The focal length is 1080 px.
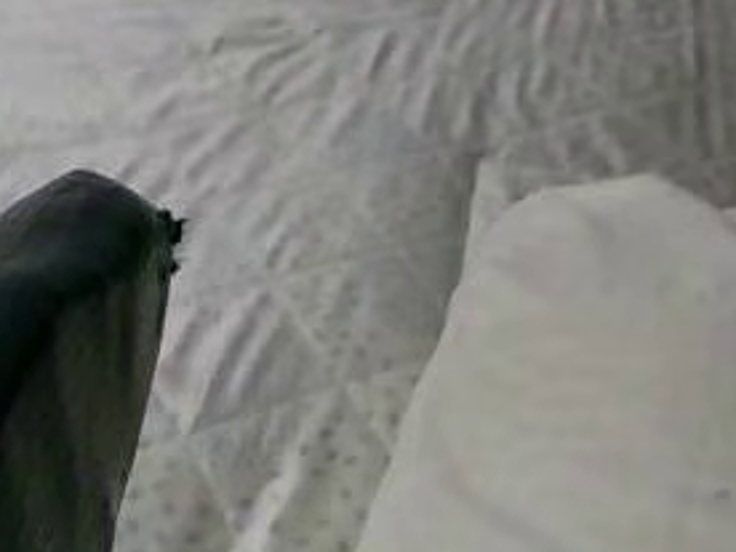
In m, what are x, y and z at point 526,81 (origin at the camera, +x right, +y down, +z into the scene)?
(0.137, -0.168, 0.917)

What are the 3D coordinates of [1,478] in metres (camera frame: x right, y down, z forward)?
(-0.022, 0.012, 0.068)

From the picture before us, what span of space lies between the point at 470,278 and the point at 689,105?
1.274ft

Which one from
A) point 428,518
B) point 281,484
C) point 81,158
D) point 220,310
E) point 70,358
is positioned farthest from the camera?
point 81,158

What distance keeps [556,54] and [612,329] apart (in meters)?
0.517

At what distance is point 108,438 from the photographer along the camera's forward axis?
90 millimetres

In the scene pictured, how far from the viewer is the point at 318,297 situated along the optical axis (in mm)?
688

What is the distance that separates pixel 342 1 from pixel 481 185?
0.974 feet

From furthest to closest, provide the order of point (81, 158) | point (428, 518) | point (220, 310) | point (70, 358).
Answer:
point (81, 158) → point (220, 310) → point (428, 518) → point (70, 358)

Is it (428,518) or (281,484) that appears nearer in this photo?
(428,518)

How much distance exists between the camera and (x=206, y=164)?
783 millimetres

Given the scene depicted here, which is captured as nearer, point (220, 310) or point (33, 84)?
point (220, 310)

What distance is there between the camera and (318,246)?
724mm

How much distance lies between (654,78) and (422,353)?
41.8 centimetres

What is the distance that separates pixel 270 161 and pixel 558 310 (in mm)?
330

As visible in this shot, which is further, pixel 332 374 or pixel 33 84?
pixel 33 84

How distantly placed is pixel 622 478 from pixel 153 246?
1.124 feet

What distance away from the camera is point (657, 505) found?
391mm

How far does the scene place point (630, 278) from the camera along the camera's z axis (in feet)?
1.722

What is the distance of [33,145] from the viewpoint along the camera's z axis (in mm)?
779

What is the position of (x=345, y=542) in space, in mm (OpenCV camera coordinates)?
(-10, 132, 555)

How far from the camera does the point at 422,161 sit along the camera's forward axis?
0.813 m

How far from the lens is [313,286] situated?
694 millimetres
